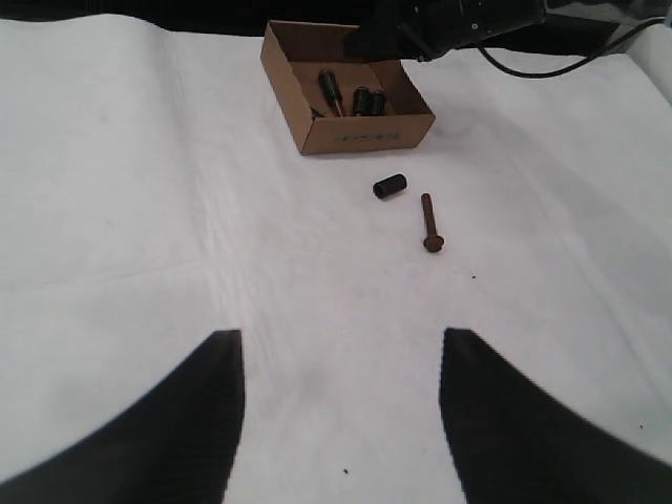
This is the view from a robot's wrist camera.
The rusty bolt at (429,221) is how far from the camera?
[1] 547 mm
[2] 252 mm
[1] 547 mm
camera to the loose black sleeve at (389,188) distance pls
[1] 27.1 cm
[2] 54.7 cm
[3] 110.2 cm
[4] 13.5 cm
[2] 54.7 cm
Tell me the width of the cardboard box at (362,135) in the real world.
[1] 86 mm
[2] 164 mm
[2] 164 mm
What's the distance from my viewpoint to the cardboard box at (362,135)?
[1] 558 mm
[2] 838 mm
[1] 558 mm
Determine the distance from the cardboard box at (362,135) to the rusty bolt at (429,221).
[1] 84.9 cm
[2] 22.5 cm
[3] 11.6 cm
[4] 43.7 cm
[3] 11.6 cm
